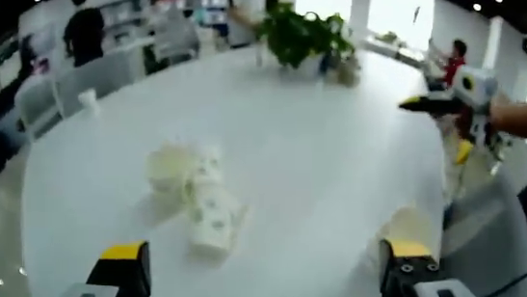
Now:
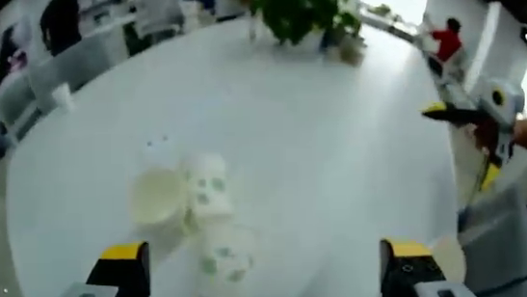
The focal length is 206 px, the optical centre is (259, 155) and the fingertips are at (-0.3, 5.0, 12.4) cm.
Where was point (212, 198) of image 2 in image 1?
[210, 172]
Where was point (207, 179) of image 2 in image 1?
[208, 159]
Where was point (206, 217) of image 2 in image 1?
[204, 185]
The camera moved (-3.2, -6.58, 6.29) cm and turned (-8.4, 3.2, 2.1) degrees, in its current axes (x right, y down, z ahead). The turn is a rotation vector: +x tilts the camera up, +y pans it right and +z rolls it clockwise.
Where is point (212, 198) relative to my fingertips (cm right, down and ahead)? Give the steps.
Match in image 1: (210, 172)
Lens distortion: small
Corrected for the turn = (210, 172) rotated by (8.4, -3.2, -2.1) degrees = (198, 144)
Disparity in y = 144 - 198 = -54 px
Pixels from centre = 144 - 155 = -11 px
Depth = (focal length * move down - pixels from centre * move ahead) / disparity = (206 * (-6.58) - (-11) * 6.29) / (-54) = (-1355.48 - (-69.19)) / (-54) = -1286.29 / (-54) = 23.8 cm
Right of the camera ≈ -5.7 cm
Down from the camera ≈ 5.1 cm
From the fingertips = (right, down, depth) - fingertips = (-5.7, 5.1, 23.8) - (-0.3, 5.0, 12.4) = (-5.4, 0.1, 11.4) cm
Between the fingers? no
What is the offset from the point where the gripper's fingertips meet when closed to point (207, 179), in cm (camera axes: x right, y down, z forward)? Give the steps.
Match in image 1: (208, 159)
Lens distortion: small
Corrected for the turn = (208, 159) rotated by (8.4, -3.2, -2.1) degrees = (195, 131)
Disparity in y = 131 - 179 = -48 px
Pixels from centre = 131 - 155 = -24 px
Depth = (focal length * move down - pixels from centre * move ahead) / disparity = (206 * (-6.58) - (-24) * 6.29) / (-48) = (-1355.48 - (-150.96)) / (-48) = -1204.52 / (-48) = 25.1 cm
Right of the camera ≈ -6.6 cm
Down from the camera ≈ 3.0 cm
From the fingertips = (right, down, depth) - fingertips = (-6.6, 3.0, 25.1) - (-0.3, 5.0, 12.4) = (-6.3, -2.0, 12.7) cm
Between the fingers? no
